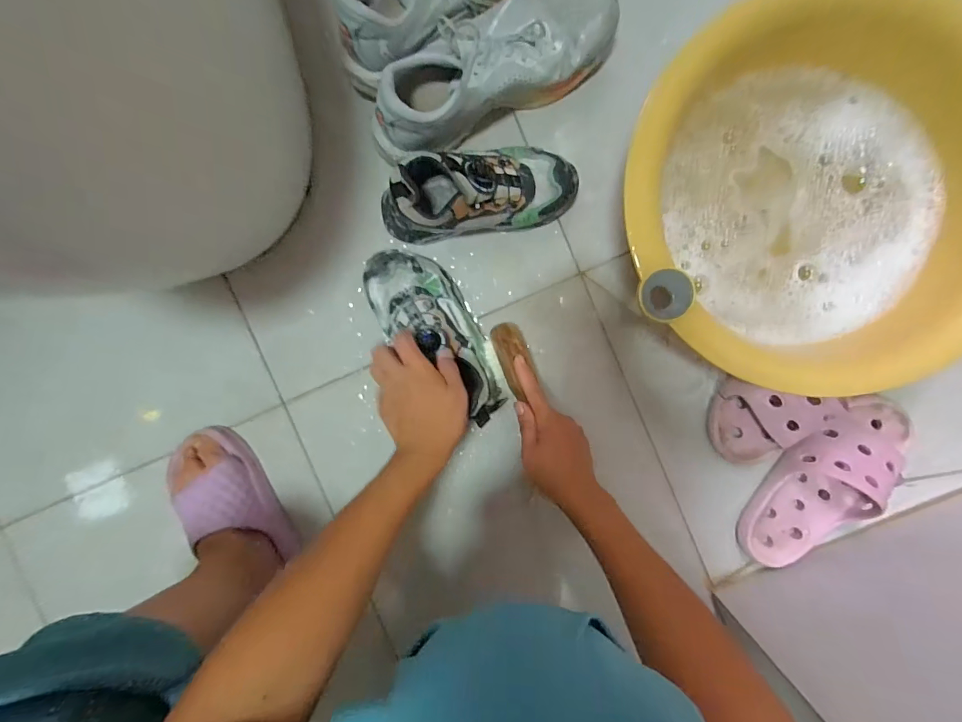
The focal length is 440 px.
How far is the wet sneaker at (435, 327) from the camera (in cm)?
50.4
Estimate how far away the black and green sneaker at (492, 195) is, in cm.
49.0
